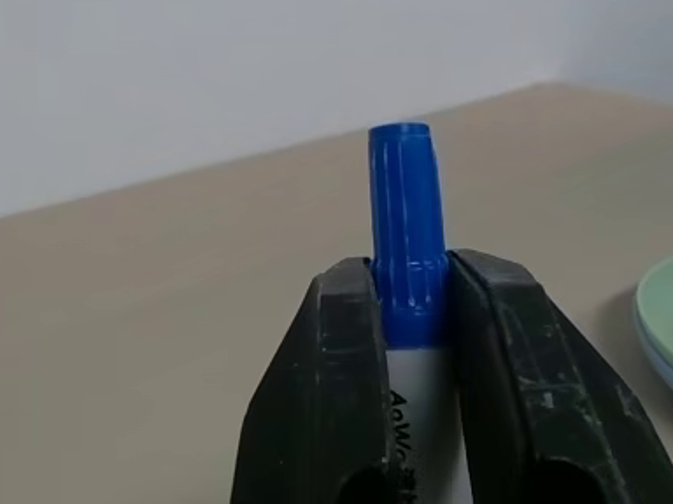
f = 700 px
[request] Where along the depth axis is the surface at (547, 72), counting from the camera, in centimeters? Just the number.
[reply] 83.4
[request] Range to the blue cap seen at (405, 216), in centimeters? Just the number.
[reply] 9.7
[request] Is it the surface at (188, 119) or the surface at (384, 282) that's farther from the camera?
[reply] surface at (188, 119)
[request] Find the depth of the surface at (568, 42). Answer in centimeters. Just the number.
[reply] 83.2
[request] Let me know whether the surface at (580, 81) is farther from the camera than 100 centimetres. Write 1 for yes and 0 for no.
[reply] 0
